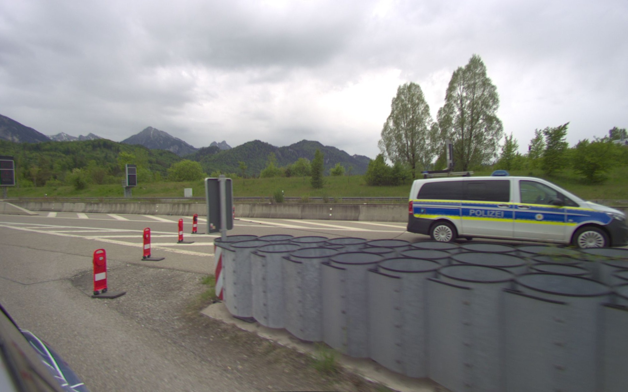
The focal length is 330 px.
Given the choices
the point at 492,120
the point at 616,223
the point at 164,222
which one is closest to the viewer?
the point at 616,223

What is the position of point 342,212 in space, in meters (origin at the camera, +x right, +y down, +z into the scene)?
(1.83, 0.92, 17.74)

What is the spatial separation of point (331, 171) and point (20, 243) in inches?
2054

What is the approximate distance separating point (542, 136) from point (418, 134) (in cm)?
2197

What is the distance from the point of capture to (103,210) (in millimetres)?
27058

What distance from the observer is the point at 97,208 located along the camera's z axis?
27.4 metres

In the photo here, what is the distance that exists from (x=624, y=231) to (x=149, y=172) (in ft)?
258

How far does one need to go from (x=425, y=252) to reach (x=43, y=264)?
883cm

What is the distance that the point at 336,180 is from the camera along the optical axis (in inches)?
2033

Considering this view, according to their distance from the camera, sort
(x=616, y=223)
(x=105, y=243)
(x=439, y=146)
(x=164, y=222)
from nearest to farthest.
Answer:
1. (x=616, y=223)
2. (x=105, y=243)
3. (x=164, y=222)
4. (x=439, y=146)

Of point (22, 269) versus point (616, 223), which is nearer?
point (22, 269)

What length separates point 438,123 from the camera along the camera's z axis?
40.2 metres

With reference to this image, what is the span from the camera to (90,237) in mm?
11459

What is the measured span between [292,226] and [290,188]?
111 ft

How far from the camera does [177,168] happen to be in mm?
69891

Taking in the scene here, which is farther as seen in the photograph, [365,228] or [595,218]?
[365,228]

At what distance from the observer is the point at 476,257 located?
8.17 metres

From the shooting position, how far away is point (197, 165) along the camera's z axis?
72601 mm

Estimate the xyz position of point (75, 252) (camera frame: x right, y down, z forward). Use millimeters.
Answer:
(-6100, 1471, 8520)

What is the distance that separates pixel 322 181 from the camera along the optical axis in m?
45.5

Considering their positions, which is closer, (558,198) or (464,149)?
(558,198)

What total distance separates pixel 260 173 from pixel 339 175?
59.9ft

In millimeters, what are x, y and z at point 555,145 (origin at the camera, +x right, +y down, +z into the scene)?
(30403, -5967, 40273)
